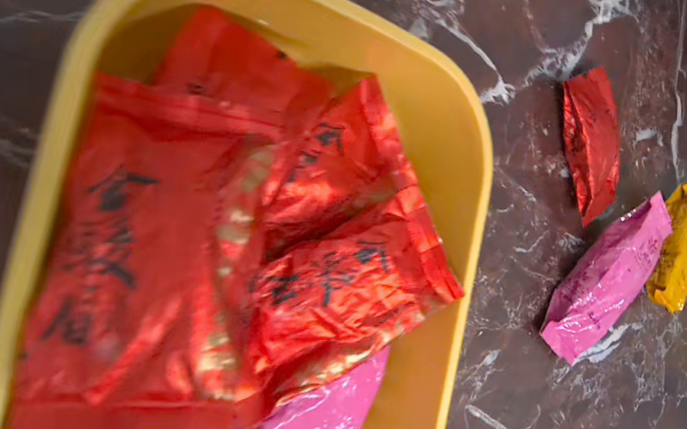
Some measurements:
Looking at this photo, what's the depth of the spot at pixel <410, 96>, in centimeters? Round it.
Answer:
Roughly 24 centimeters.
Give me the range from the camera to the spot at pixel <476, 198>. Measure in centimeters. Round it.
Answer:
It's roughly 23 centimeters from the lens.
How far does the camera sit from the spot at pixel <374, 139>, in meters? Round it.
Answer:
Around 0.24 meters.
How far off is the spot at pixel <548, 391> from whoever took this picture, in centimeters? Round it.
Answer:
I'd estimate 38 centimeters.
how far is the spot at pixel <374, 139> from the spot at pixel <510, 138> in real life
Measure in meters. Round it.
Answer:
Roughly 0.13 meters.
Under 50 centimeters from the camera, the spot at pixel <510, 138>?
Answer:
yes
